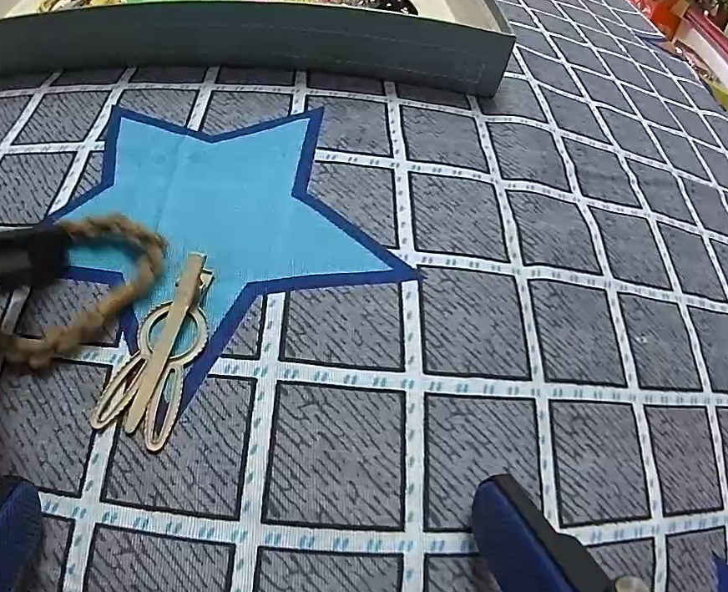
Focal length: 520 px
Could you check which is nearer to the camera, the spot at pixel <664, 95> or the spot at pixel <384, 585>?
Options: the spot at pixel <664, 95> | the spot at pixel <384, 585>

the spot at pixel <384, 585>

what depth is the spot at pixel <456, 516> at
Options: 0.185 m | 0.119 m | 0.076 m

0.119 m

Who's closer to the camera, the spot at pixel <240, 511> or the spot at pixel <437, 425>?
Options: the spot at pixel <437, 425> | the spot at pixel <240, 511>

the spot at pixel <240, 511>

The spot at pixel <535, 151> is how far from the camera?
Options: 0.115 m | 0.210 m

0.210 m

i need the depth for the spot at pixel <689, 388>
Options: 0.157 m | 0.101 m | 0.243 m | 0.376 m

0.157 m

